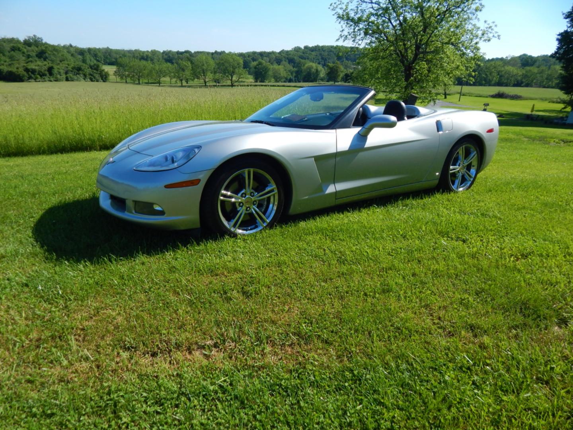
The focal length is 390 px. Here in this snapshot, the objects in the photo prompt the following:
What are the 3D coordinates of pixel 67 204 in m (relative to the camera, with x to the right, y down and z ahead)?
(-2.30, -0.11, 4.12)

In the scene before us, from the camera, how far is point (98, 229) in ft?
11.3

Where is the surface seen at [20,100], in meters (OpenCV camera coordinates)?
(-8.02, -3.43, 11.83)

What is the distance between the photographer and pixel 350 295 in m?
2.48

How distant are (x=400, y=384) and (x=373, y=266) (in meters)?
1.14

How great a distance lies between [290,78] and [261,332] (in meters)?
54.3

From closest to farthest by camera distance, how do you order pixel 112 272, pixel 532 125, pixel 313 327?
pixel 313 327
pixel 112 272
pixel 532 125

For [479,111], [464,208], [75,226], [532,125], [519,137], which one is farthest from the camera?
[532,125]

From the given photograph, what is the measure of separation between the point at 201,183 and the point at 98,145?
7.98 m

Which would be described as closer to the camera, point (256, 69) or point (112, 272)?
point (112, 272)

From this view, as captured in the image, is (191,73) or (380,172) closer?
(380,172)

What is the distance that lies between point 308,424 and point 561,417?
103cm

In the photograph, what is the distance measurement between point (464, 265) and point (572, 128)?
3441cm

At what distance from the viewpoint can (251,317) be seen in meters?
2.26

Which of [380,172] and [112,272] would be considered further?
[380,172]

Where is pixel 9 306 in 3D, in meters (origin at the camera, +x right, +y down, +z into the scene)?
(-1.64, 0.54, 2.32)

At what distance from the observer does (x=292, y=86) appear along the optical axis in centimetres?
3338

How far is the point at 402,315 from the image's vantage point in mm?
2264

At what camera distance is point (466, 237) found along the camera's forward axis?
132 inches

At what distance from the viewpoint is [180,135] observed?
3596 millimetres

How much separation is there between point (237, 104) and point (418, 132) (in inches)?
372

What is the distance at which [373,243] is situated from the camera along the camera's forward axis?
3.21m

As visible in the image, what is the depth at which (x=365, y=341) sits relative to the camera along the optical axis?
2.05 metres
